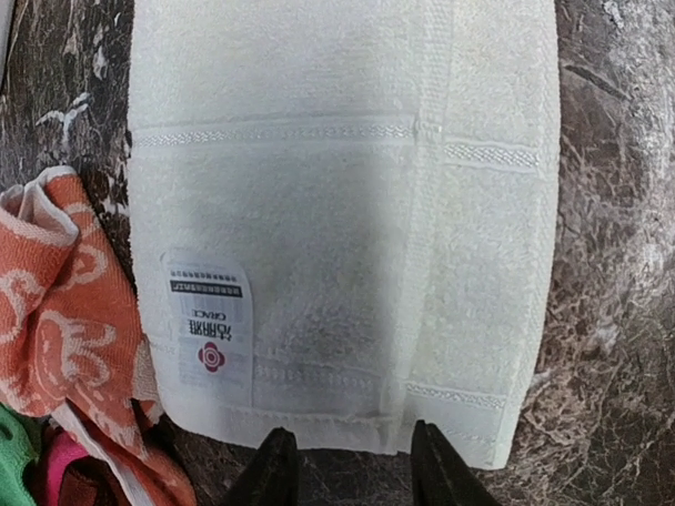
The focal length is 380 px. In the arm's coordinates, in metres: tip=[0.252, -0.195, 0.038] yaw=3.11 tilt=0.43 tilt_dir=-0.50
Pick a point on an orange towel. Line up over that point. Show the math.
Orange towel: at (74, 355)
Spot straight below the gripper: (379, 400)
Error right in the image: about -0.115 m
Error up in the image: about 0.003 m
Image right, in the arm's axes = (cos(yaw), sin(yaw)) = (cos(3.11), sin(3.11)) = (-1.000, 0.032)
Image up, in the arm's axes = (-sin(yaw), cos(yaw)) = (-0.032, -1.000)
Move = error right * image right + error up * image up = -0.115 * (-1.000, 0.032) + 0.003 * (-0.032, -1.000) = (0.115, -0.007) m
Target = tip + move = (0.252, -0.195) + (0.115, -0.007) = (0.367, -0.202) m
Length of the move = sqrt(0.115^2 + (-0.007)^2) = 0.115 m
Lined up before the move (within 0.02 m)? 0.115 >= 0.02, so no
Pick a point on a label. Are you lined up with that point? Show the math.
Label: at (208, 286)
Spot straight below the gripper: (379, 400)
Error right in the image: about -0.054 m
Error up in the image: about 0.034 m
Image right, in the arm's axes = (cos(yaw), sin(yaw)) = (cos(3.11), sin(3.11)) = (-1.000, 0.032)
Image up, in the arm's axes = (-sin(yaw), cos(yaw)) = (-0.032, -1.000)
Move = error right * image right + error up * image up = -0.054 * (-1.000, 0.032) + 0.034 * (-0.032, -1.000) = (0.053, -0.036) m
Target = tip + move = (0.252, -0.195) + (0.053, -0.036) = (0.305, -0.231) m
Length of the move = sqrt(0.053^2 + (-0.036)^2) = 0.064 m
Lined up (within 0.02 m)? 0.064 >= 0.02, so no
